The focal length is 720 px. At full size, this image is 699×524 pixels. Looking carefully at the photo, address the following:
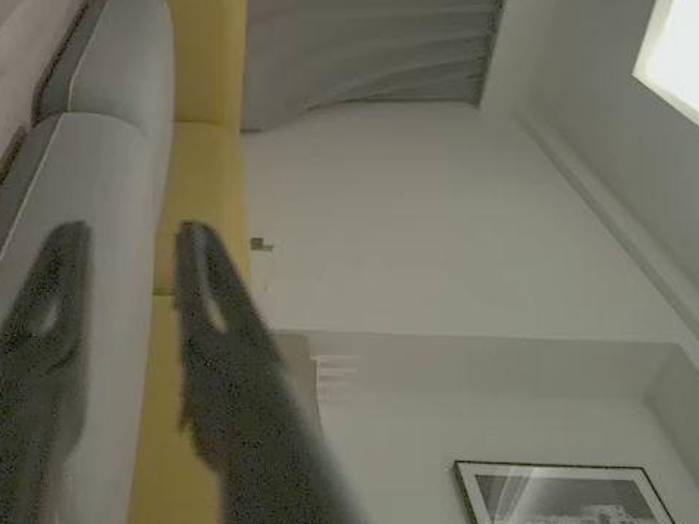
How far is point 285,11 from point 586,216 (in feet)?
5.693

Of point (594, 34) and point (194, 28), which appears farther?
point (594, 34)

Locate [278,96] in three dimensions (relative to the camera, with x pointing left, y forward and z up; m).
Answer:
(0.372, 3.915, 0.901)

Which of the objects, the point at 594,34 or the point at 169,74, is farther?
the point at 594,34

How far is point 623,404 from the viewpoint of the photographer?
3.145 m

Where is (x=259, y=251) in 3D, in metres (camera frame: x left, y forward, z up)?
(0.360, 2.956, 0.039)

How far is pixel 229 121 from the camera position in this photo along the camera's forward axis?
3.202 meters

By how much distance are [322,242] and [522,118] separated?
190.7 centimetres

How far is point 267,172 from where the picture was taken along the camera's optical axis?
352.8 centimetres

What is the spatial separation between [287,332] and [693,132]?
197.1 centimetres

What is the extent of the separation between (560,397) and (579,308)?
0.338m

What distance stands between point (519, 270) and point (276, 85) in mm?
1574

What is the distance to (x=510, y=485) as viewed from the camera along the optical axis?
2701mm

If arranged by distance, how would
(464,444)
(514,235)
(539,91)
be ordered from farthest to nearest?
(539,91) > (514,235) > (464,444)

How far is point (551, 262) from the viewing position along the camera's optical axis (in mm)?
3300

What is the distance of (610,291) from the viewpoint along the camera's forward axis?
3.199 metres

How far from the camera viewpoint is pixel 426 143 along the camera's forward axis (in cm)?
405.2

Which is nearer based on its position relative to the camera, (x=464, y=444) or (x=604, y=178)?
(x=464, y=444)

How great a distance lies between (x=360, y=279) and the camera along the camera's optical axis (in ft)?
9.709

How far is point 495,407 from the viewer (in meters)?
2.987

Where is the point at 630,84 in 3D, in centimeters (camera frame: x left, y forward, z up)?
(-129.0, 372.3, 84.8)

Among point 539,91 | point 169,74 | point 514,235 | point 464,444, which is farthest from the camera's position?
point 539,91

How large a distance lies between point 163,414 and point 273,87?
2.466m
